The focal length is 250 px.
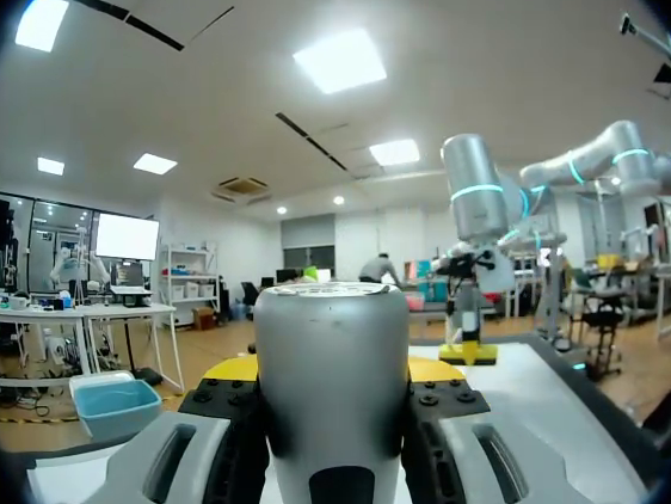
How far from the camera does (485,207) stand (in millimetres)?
353

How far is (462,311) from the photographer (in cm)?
35.3

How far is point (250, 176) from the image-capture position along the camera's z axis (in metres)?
3.828

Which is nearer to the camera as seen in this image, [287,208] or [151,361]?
[151,361]

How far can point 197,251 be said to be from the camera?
4.444 metres

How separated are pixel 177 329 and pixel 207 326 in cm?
57.7

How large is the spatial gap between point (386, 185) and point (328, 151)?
1483mm

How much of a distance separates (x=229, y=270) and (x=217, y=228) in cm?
93.9

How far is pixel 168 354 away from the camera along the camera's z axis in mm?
2435

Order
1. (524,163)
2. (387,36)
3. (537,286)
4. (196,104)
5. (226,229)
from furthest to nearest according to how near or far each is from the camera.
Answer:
(226,229) → (537,286) → (524,163) → (196,104) → (387,36)

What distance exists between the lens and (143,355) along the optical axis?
7.353ft

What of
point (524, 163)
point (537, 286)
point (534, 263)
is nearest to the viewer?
point (524, 163)

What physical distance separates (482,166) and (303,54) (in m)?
1.764

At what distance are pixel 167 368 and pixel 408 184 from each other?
448.3 cm

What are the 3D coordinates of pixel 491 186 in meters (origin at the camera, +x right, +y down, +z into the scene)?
(0.259, -0.108, 0.353)

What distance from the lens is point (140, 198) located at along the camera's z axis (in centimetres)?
399.1

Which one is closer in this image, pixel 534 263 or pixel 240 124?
pixel 240 124

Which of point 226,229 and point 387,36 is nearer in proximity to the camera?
point 387,36

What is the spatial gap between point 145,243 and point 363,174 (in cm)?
335.2

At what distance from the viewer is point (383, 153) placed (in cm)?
326.1

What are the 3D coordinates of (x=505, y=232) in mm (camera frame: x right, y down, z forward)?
(286, -32, 355)

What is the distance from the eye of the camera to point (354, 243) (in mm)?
5423

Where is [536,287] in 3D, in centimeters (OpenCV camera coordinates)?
(355.2, 63.9, 340.6)
